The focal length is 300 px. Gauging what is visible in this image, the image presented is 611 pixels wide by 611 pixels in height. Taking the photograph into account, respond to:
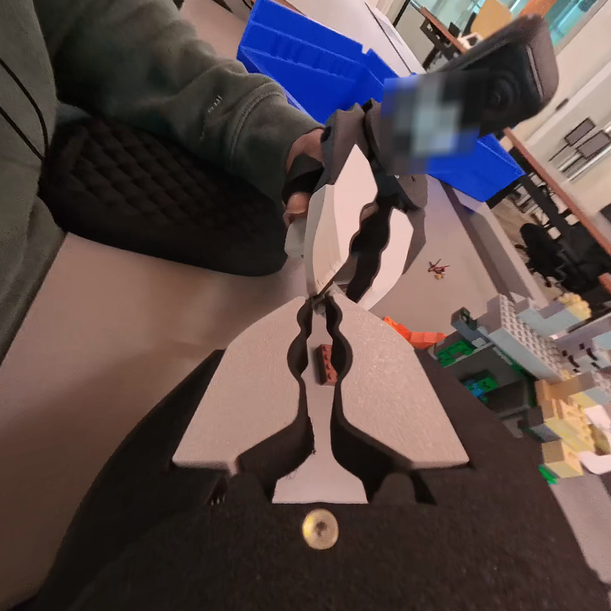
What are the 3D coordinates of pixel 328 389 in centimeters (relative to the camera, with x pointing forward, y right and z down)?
(23.0, 1.9, 6.6)

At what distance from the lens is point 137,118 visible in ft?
0.86

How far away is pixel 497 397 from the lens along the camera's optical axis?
25.2 cm

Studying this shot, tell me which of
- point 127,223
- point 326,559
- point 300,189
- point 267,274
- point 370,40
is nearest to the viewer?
point 326,559

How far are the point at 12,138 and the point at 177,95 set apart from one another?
140 millimetres

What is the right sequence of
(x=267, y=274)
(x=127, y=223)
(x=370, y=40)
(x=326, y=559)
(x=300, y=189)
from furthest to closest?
1. (x=370, y=40)
2. (x=267, y=274)
3. (x=127, y=223)
4. (x=300, y=189)
5. (x=326, y=559)

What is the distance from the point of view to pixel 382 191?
19.8cm

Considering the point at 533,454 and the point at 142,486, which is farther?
the point at 533,454

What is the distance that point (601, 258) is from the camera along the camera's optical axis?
4.717ft

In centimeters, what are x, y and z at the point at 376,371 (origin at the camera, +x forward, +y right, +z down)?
(8.5, 2.1, 1.9)

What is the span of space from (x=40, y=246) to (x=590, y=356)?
0.37m

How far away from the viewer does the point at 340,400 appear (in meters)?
0.08

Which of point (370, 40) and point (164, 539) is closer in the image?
point (164, 539)

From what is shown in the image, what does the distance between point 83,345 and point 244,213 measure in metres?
0.16

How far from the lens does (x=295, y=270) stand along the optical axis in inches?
11.42

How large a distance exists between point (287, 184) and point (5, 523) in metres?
0.20

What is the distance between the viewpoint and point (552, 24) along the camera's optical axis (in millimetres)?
3931

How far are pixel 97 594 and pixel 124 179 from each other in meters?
0.25

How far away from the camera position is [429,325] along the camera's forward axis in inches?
13.56

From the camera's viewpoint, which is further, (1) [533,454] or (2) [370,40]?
(2) [370,40]

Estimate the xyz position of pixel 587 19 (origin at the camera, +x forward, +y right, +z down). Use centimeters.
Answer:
(392.8, 375.2, -377.3)

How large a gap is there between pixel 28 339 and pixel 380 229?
0.20 meters

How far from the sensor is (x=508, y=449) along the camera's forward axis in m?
0.06
